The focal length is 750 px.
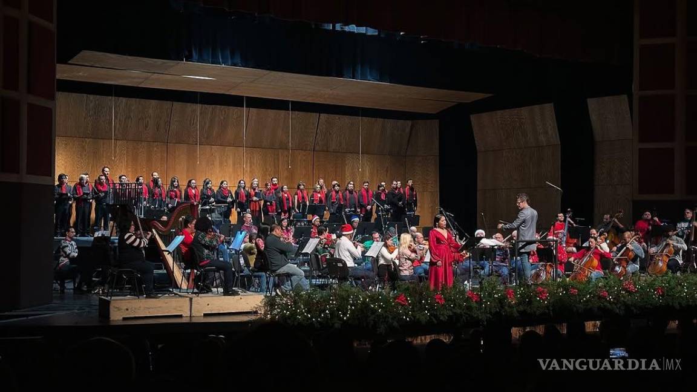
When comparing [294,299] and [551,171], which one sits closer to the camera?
[294,299]

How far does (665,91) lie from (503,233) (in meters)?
9.05

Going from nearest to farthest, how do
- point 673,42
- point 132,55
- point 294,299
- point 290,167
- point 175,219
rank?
1. point 294,299
2. point 175,219
3. point 673,42
4. point 132,55
5. point 290,167

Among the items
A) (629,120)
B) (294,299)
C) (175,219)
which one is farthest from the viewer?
(629,120)

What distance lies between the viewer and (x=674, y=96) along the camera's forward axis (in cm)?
1127

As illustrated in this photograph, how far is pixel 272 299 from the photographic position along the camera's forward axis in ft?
24.3

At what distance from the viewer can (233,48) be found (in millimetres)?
15102

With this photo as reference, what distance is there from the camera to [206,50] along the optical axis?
48.6 ft

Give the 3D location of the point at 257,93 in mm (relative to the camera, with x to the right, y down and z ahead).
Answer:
(-2300, -2591, 18938)

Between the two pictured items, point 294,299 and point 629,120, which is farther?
point 629,120

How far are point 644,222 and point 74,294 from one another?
889 centimetres

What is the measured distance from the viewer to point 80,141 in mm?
19062

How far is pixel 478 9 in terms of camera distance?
11.9m

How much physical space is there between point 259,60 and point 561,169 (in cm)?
835

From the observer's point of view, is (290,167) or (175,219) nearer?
(175,219)

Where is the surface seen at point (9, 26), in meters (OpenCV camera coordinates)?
(-3.68, -1.84, 8.14)

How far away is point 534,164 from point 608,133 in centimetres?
223

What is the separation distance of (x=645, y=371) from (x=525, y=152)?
57.1ft

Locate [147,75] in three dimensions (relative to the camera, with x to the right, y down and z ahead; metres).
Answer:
(-4.46, -2.66, 16.61)

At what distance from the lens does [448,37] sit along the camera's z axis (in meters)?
11.7

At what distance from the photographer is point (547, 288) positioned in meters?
8.45

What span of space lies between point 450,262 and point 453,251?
247 mm

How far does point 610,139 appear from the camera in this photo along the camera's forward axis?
18078 millimetres
